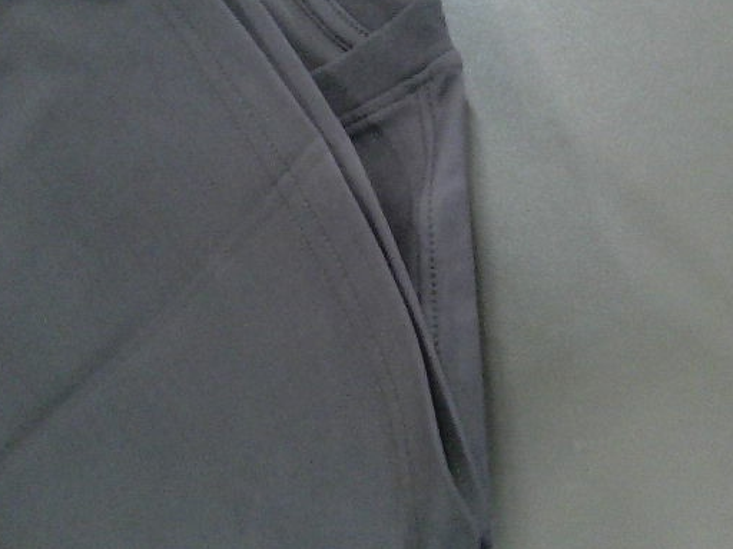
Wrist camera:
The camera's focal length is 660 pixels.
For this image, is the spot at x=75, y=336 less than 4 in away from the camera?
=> No.
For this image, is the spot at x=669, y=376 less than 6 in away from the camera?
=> No.
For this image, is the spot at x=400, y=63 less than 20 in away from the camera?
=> Yes.
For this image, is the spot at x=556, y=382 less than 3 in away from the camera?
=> No.
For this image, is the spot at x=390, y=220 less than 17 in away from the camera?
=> Yes.
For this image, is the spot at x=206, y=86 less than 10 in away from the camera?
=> Yes.
